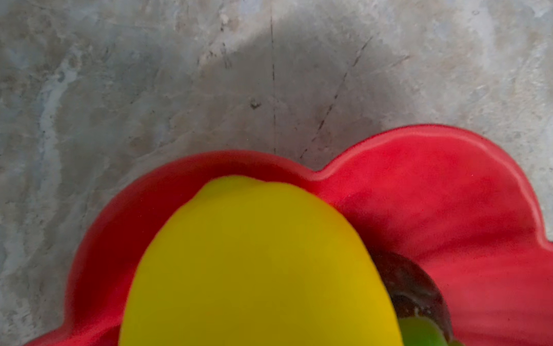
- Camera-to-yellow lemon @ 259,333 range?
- 2.5 inches.
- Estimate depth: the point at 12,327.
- 5.8 inches.
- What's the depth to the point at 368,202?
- 5.5 inches.
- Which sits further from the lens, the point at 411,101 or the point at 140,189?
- The point at 411,101.
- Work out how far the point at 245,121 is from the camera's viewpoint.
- 5.9 inches.
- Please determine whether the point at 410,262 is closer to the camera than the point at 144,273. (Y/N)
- N.
